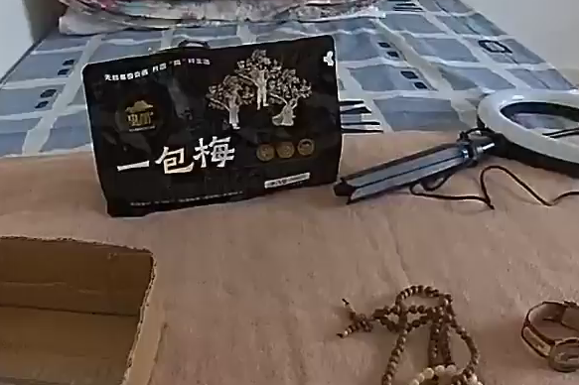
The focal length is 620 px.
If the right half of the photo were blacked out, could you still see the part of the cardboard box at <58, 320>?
yes
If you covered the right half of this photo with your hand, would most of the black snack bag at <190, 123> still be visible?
yes
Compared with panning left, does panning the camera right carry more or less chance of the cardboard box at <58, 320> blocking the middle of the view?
less
